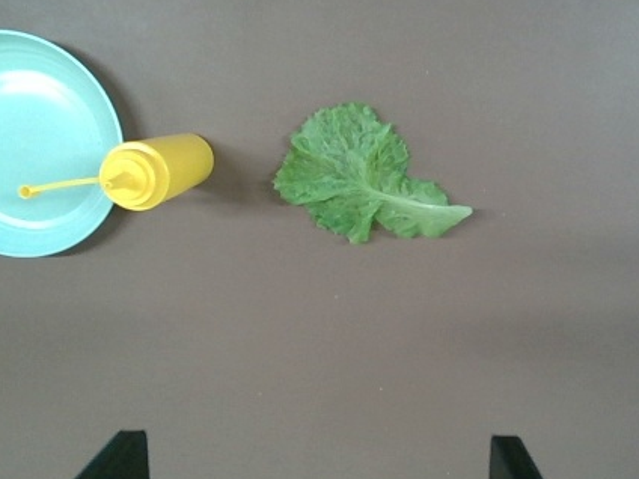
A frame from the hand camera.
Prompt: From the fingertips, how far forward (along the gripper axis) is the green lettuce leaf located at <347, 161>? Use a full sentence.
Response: The fingertips would draw even with the green lettuce leaf located at <347, 161> after a forward move of 37 cm.

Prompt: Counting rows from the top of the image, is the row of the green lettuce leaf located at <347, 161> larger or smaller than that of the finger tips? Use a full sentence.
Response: The row number is smaller for the green lettuce leaf located at <347, 161>.

